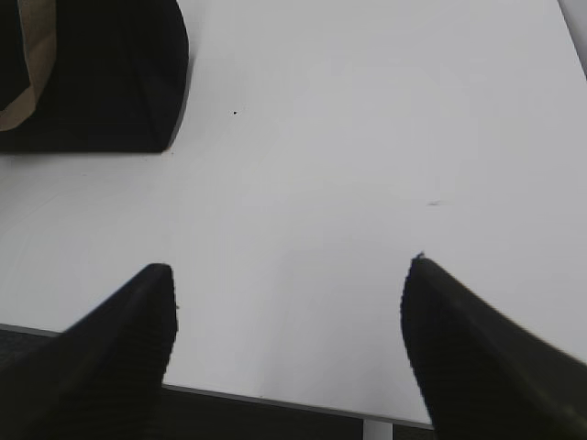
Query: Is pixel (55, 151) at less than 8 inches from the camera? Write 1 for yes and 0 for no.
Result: 0
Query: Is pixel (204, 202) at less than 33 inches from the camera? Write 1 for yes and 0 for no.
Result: 1
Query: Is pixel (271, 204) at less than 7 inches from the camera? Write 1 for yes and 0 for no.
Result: 0
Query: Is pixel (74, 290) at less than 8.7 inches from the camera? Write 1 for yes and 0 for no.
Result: 0
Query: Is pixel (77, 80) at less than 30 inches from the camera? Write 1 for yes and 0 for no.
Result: 1
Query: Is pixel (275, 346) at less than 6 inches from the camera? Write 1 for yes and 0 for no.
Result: 0
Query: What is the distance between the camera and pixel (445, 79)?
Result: 19.4 inches
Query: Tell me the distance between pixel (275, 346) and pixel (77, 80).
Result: 10.3 inches
